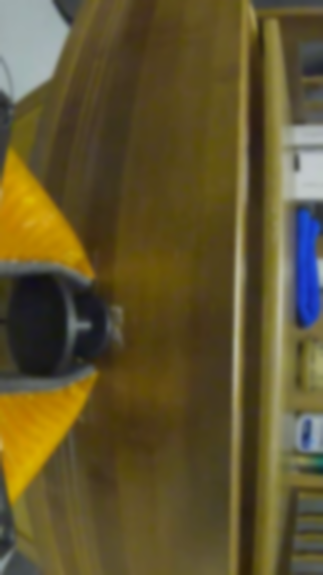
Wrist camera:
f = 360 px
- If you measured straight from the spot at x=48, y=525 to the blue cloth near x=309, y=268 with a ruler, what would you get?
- 385 mm
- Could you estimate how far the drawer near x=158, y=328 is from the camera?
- 135 mm
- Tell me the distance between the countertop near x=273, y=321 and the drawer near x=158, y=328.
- 103 mm
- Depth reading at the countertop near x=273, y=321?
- 202 mm
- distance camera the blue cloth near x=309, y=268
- 380 mm
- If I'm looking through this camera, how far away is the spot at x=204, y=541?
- 118 mm
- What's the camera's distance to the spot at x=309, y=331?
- 499 mm
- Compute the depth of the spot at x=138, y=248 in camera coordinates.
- 142 mm
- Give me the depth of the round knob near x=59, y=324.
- 107 mm
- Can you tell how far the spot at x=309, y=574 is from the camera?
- 247 mm
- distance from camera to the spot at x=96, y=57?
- 170 mm
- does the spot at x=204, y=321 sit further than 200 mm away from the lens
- Nope
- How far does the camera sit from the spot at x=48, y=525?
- 155 mm
